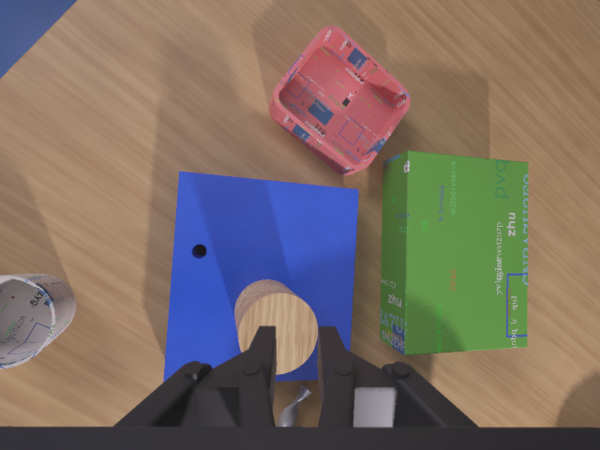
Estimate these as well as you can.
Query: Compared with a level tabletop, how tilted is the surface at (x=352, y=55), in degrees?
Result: 90
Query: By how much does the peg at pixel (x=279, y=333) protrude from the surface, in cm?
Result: 5
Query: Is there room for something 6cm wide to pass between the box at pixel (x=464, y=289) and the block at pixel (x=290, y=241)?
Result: No.
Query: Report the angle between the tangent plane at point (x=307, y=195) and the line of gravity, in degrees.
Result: 90
